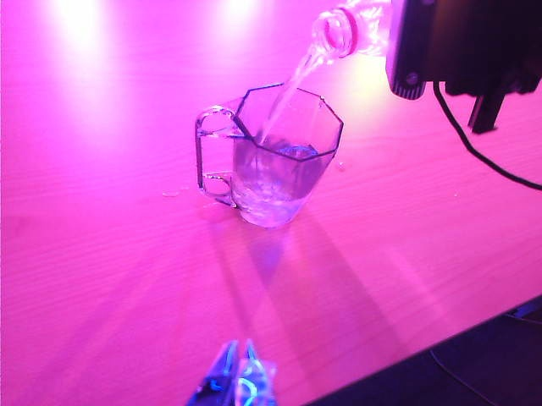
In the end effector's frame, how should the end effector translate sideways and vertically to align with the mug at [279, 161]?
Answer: 0.9 cm right; 2.5 cm down.
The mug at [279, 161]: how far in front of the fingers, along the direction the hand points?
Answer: 18.6 cm.
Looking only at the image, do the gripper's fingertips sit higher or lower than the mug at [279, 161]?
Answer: Lower.
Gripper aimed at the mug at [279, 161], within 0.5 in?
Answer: No.
